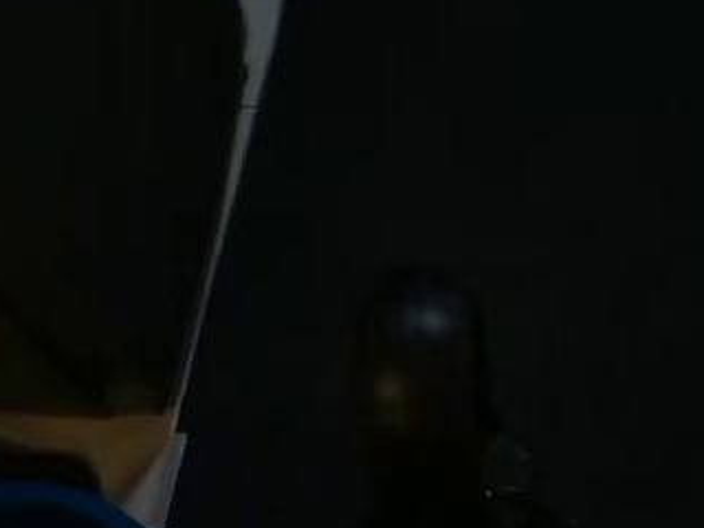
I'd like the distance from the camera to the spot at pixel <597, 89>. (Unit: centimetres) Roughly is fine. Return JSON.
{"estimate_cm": 97}
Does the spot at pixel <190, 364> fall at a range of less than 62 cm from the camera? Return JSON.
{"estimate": false}
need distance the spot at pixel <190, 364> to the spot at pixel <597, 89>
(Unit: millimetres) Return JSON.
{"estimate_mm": 519}
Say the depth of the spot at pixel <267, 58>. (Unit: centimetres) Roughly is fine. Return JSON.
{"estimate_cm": 103}
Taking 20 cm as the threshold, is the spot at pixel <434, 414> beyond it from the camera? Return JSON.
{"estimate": false}
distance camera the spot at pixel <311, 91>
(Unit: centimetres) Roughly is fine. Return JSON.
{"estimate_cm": 100}
